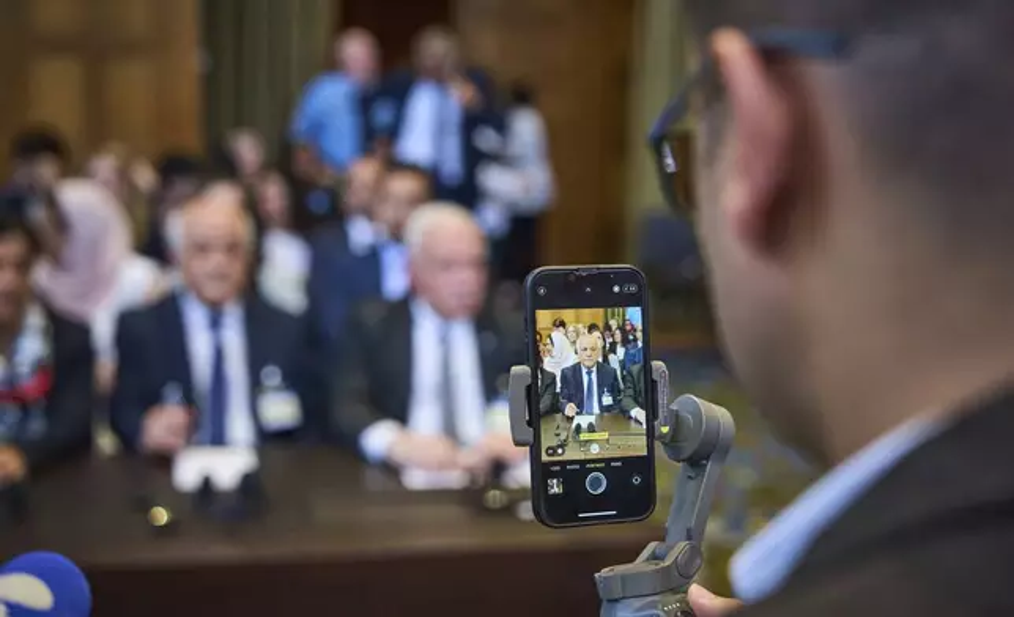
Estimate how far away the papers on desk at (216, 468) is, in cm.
212.4
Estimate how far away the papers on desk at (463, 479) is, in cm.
220.9
